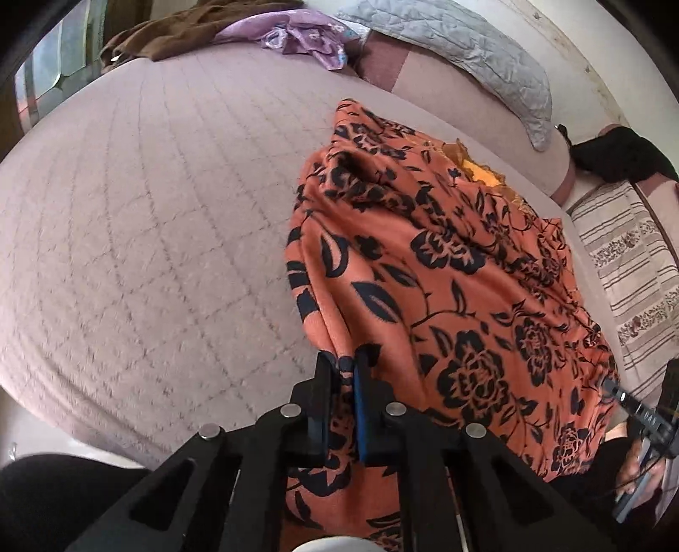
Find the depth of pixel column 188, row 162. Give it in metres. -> It's about 0.169 m away.
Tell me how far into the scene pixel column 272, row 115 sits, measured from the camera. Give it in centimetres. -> About 24.6 cm.
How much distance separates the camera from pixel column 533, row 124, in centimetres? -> 47.6 cm, roughly.
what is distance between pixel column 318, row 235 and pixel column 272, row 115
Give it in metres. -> Roughly 0.194 m.
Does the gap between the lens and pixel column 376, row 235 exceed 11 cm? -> yep
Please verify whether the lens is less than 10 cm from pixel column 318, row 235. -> nope
